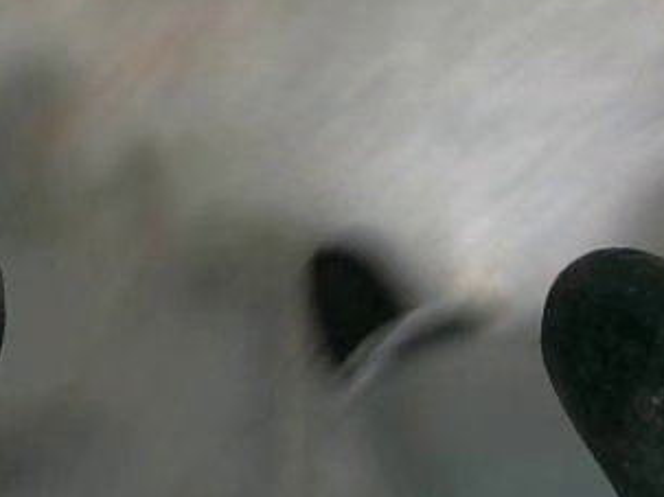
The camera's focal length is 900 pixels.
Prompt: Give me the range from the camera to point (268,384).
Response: ~650 millimetres

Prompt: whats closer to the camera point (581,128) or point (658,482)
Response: Point (658,482)

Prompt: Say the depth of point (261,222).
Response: ~652 millimetres

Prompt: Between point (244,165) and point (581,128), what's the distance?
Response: ~241 millimetres

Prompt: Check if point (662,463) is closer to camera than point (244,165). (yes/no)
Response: Yes

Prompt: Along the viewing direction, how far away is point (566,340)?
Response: ~101 millimetres

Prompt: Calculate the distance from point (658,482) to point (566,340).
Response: ~20 millimetres

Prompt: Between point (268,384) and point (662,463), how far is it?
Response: ~577 millimetres

